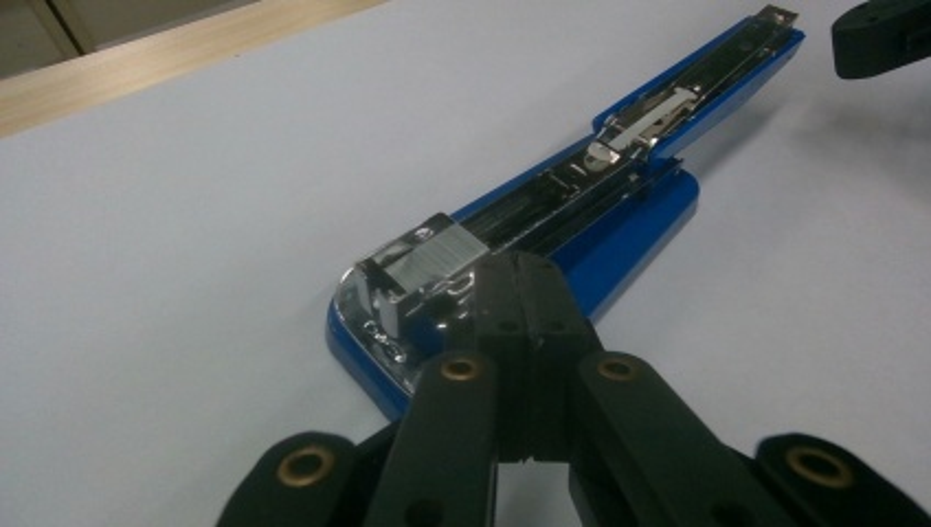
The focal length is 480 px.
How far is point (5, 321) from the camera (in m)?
0.139
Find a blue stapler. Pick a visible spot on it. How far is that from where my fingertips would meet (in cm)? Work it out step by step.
Where the fingertips would meet: at (506, 295), depth ≈ 11.4 cm
Blue stapler: at (589, 211), depth ≈ 14.1 cm
Ahead = object depth - fingertip depth = 14.1 - 11.4 = 2.7 cm
Right of the fingertips ≈ 2.7 cm
Down from the fingertips ≈ -2.3 cm
Distance = sqrt(ahead^2 + right^2 + down^2) = sqrt(2.7^2 + 2.7^2 + (-2.3)^2) = 4.5 cm
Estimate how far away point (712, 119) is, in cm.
17.0
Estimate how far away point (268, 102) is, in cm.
21.3
